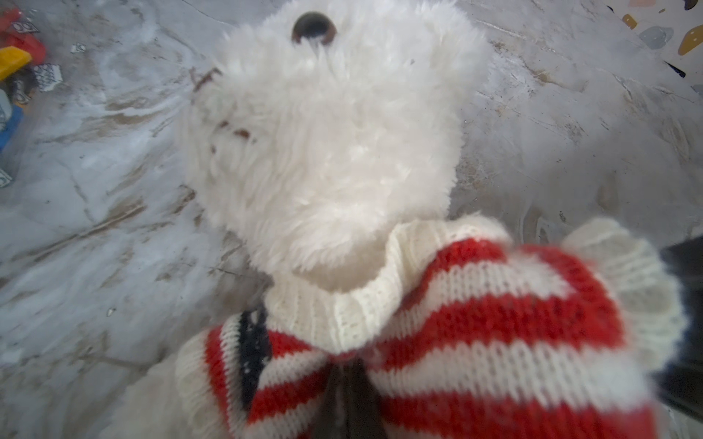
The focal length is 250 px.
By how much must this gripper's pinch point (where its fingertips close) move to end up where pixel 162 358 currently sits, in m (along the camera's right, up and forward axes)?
(-0.088, -0.006, 0.025)

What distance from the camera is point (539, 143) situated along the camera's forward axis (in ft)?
0.772

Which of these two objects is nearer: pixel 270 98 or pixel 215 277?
pixel 270 98

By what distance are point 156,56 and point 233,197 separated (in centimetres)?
17.6

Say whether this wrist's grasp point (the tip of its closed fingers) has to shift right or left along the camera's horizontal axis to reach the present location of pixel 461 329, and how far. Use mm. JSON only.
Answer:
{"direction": "right", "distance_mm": 26}

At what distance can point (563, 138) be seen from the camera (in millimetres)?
246

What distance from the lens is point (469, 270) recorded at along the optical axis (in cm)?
6.0

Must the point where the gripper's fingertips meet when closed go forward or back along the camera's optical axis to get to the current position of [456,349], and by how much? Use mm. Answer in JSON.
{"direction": "back", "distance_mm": 41}

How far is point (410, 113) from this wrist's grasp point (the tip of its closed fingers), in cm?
9.7

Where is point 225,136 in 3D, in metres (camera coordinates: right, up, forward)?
(-0.037, 0.027, 0.076)

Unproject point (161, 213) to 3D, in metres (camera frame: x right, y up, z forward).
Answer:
(-0.106, 0.009, 0.142)

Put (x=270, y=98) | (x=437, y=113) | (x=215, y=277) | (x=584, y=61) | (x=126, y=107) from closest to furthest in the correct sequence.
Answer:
(x=270, y=98) < (x=437, y=113) < (x=215, y=277) < (x=126, y=107) < (x=584, y=61)

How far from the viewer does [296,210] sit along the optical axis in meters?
0.079

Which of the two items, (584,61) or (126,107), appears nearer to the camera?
(126,107)

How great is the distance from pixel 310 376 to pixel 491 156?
0.722 feet

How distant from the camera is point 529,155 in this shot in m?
0.226

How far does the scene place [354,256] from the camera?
0.269 feet

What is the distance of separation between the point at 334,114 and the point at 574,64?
38.9cm

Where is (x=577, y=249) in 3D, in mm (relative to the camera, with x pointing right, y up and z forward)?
(59, -4, 63)

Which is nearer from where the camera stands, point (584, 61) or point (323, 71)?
point (323, 71)

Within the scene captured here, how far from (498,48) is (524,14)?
9.9 cm

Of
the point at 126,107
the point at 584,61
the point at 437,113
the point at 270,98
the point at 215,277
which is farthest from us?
the point at 584,61

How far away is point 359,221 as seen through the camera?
8.3 cm

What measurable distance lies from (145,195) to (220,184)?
0.098 meters

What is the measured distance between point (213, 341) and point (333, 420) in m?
0.057

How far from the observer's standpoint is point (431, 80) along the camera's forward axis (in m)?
0.103

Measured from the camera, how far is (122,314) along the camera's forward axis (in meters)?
0.122
